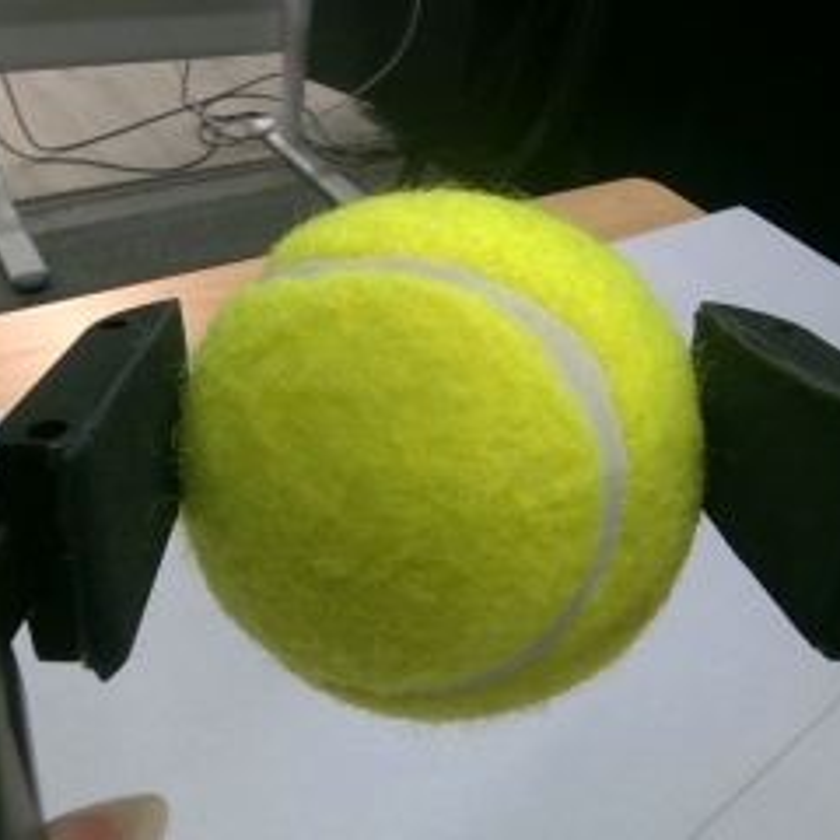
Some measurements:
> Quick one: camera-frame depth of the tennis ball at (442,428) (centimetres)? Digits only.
8.3
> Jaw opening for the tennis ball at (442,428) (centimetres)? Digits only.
6.6
